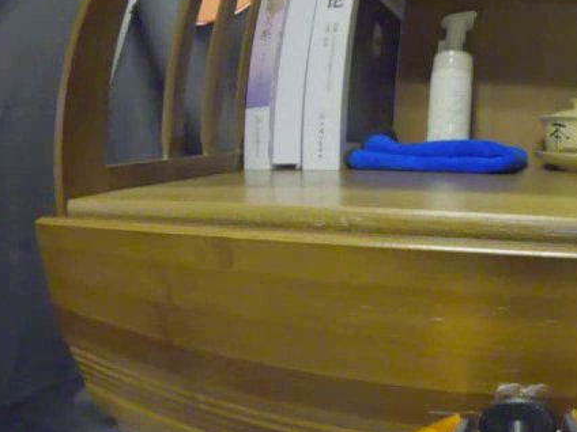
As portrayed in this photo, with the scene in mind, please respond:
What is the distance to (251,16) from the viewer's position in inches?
17.11

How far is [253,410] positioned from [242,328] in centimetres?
5.3

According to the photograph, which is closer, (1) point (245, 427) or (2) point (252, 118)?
(1) point (245, 427)

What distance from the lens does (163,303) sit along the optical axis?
21.9 cm

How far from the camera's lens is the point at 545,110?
1.454 feet

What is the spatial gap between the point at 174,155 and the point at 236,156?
90 mm

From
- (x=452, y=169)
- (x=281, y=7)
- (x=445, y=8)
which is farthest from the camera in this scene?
(x=445, y=8)

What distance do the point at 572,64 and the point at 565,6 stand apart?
0.319 ft

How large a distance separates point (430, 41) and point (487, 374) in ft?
1.61

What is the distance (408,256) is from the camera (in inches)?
5.97

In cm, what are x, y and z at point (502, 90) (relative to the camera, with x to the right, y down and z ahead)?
(24.3, -18.1, 46.5)

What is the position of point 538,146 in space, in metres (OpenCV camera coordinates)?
(0.287, -0.101, 0.451)

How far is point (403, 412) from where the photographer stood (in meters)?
0.16

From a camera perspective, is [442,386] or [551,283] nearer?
[551,283]

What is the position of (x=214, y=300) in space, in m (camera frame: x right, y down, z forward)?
(-0.038, 0.042, 0.201)

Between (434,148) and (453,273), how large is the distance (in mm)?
252

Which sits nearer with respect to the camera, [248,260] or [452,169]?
[248,260]

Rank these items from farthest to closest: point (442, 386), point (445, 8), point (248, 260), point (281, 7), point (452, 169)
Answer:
1. point (445, 8)
2. point (281, 7)
3. point (452, 169)
4. point (248, 260)
5. point (442, 386)

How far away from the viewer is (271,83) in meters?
0.43

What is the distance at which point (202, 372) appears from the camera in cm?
21.6

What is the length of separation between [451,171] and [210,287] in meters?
0.24

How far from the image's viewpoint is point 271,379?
19.4 cm

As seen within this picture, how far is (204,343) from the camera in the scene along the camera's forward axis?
21.0 centimetres
